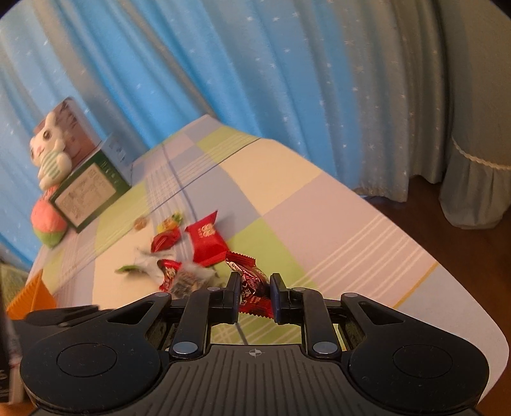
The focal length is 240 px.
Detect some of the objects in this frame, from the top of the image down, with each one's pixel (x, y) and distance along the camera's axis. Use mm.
1. brown box: [81, 139]; 515 mm
2. green box: [104, 176]; 484 mm
3. small brown candy: [141, 222]; 381 mm
4. yellow candy wrapper: [171, 222]; 332 mm
5. red snack packet: [164, 240]; 307 mm
6. red snack packet: [210, 248]; 263 mm
7. red snack packet: [169, 268]; 242 mm

